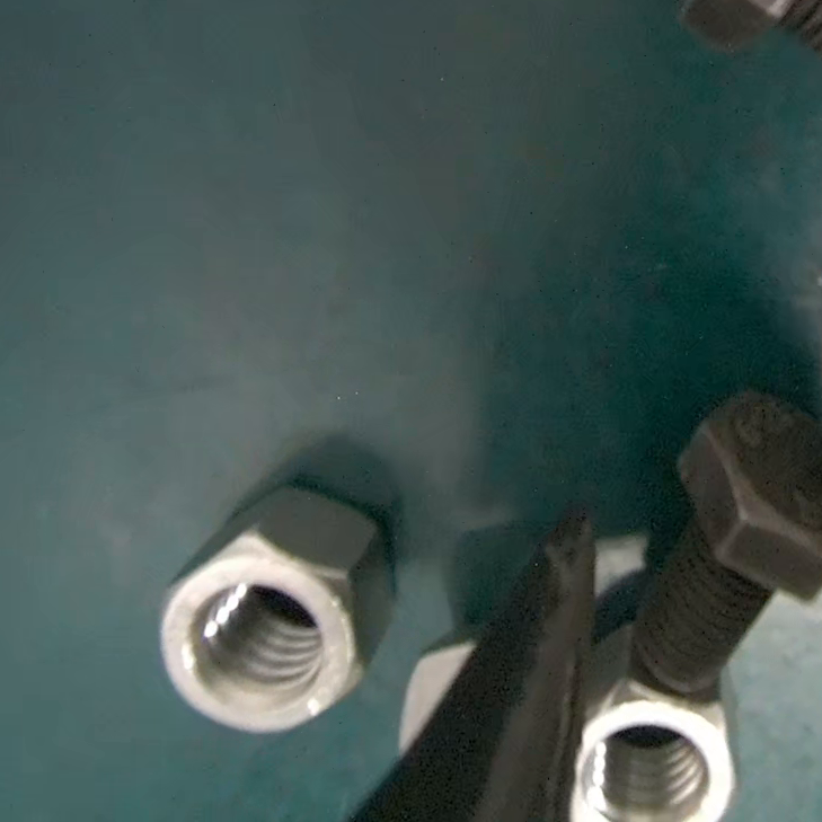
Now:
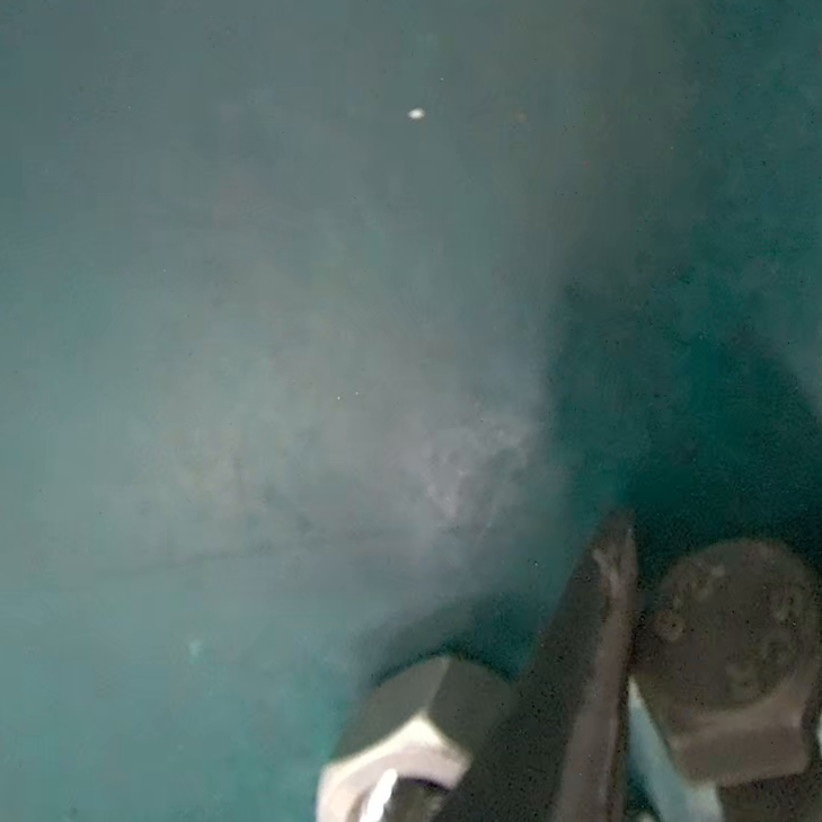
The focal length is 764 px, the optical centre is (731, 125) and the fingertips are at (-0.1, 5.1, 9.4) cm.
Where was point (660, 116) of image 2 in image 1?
out of view
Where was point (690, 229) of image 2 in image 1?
[468, 50]
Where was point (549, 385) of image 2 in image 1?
[358, 216]
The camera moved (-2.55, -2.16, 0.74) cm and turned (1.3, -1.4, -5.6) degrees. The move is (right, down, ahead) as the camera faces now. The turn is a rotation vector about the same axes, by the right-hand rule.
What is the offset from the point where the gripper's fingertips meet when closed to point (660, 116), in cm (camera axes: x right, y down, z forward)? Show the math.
Match in image 1: out of view, so can't triangulate
Depth by eye: about 8.9 cm
Right of the camera = (x - centre x) * depth / focal length = (660 - 731) * 8.9 / 764 = -0.8 cm
Down from the camera = (y - centre y) * depth / focal length = (116 - 125) * 8.9 / 764 = -0.1 cm
Offset = (right, down, depth) - fingertips = (-0.8, -0.1, 8.9) - (-0.1, 5.1, 9.4) = (-0.7, -5.2, -0.5) cm
Would the fingertips close on that exact spot? no
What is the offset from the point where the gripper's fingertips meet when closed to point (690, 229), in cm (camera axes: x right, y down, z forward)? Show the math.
Match in image 1: (468, 50)
Lens distortion: small
Without the rotation = (468, 50) rotated by (-1.3, 1.4, 5.6) degrees = (497, 44)
Shift in x = 497 - 690 = -193 px
Pixels from centre = 497 - 731 = -234 px
Depth = (focal length * move right - pixels from centre * move ahead) / shift = (764 * (-2.55) - (-234) * 0.74) / (-193) = (-1948.2 - (-173.16)) / (-193) = -1775.04 / (-193) = 9.2 cm
Right of the camera = (x - centre x) * depth / focal length = (690 - 731) * 9.2 / 764 = -0.5 cm
Down from the camera = (y - centre y) * depth / focal length = (229 - 125) * 9.2 / 764 = 1.3 cm
Offset = (right, down, depth) - fingertips = (-0.5, 1.3, 9.2) - (-0.1, 5.1, 9.4) = (-0.4, -3.8, -0.2) cm
Would the fingertips close on that exact spot? no
